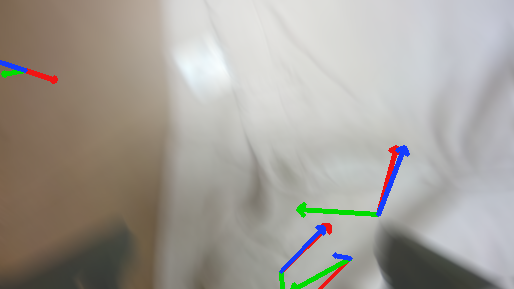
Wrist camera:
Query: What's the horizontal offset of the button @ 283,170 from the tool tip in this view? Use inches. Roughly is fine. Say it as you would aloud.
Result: Right: one inch
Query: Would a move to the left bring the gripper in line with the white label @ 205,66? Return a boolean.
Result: True
